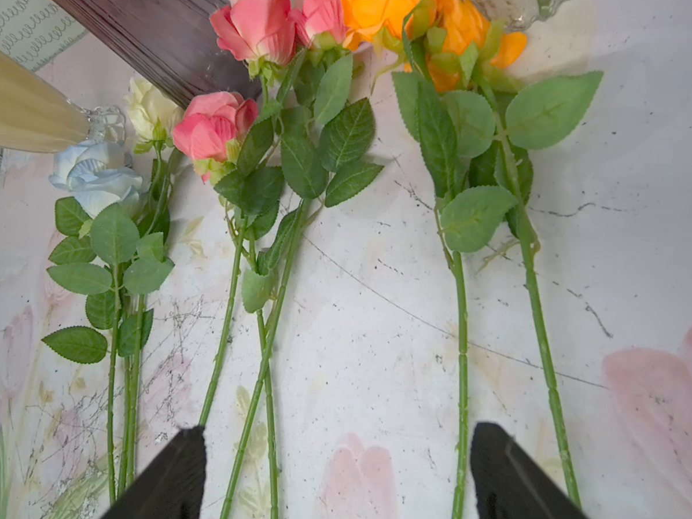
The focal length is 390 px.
The z-distance from the camera to point x=578, y=492 is 20 cm.
Along the camera's viewing axis, point x=435, y=369 is 25 cm out.
Seen from the camera, point x=119, y=518 lies at a depth of 7 cm.
Seen from the camera, point x=136, y=503 lies at a depth of 7 cm.
The range from the camera to point x=680, y=25 is 21 cm.
Measured from the camera, point x=636, y=69 is 22 cm away.
In this image, the depth of point x=183, y=282 is roughly 38 cm.
